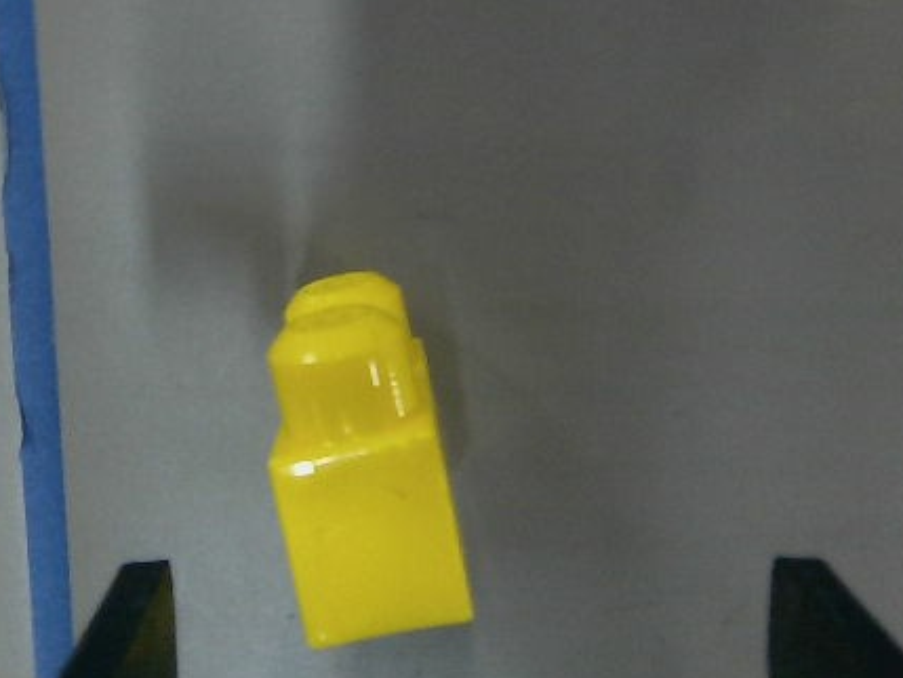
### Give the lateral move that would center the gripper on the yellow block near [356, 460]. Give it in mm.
left 21

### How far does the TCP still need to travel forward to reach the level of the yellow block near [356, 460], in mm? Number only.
17

